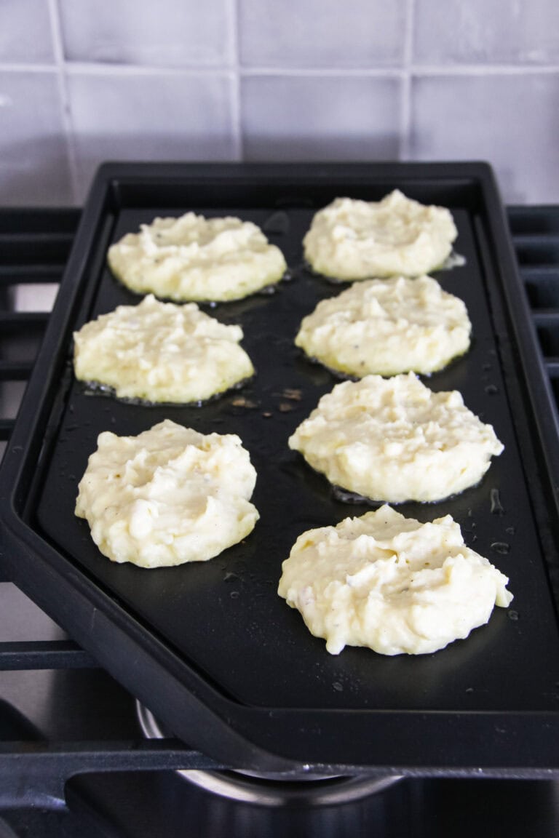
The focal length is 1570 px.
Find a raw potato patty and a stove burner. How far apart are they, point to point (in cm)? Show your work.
Raw potato patty: pixel (391, 583), depth ≈ 58.9 cm
Stove burner: pixel (271, 783), depth ≈ 57.9 cm
Difference in the image plane ≈ 8.6 cm
Depth difference = 58.9 - 57.9 = 1.0 cm
Distance = √(difference in the image plane² + depth difference²) = √(8.6² + 1.0²) = 8.7 cm
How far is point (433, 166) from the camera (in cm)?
83.9
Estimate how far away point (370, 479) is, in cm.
64.5
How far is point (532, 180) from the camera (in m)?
0.864
